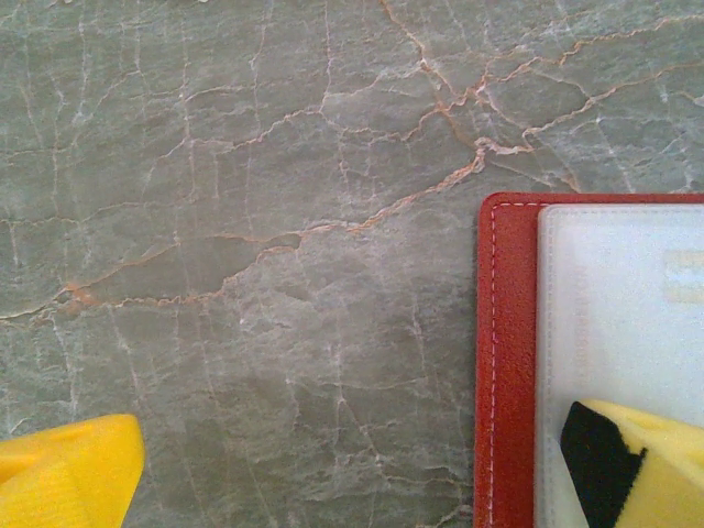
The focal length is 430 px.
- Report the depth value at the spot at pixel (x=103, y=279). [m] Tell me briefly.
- Depth: 0.128 metres.
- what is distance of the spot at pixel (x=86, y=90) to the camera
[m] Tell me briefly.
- Its depth is about 0.138 metres.
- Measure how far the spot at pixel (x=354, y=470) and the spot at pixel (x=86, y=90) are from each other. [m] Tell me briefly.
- 0.141 metres or so.
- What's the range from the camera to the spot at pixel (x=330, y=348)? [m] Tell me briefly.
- 0.114 metres, roughly.
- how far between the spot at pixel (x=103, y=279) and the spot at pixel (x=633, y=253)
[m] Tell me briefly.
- Around 0.142 metres.
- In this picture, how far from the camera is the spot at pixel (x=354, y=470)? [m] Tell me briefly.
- 0.109 metres, roughly.
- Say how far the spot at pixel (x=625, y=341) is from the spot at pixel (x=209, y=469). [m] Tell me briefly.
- Roughly 0.108 metres.
